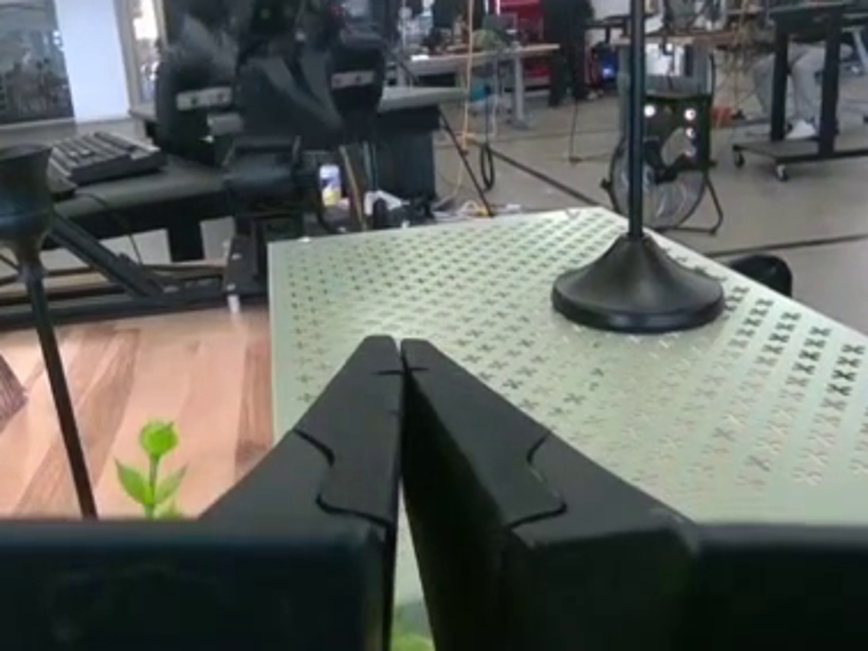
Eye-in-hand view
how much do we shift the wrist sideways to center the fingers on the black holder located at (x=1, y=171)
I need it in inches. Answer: 4.6 in to the left.
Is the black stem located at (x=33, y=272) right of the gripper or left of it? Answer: Left.
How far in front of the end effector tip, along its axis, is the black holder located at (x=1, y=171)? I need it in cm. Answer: 13.7 cm.
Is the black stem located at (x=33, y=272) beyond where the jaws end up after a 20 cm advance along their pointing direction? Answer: No.
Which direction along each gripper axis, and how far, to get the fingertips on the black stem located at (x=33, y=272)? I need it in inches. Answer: 4.4 in to the left, 1.7 in down, 5.6 in forward.
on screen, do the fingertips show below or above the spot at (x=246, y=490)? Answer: Above.
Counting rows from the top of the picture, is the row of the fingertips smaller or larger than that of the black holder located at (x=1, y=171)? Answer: Larger.
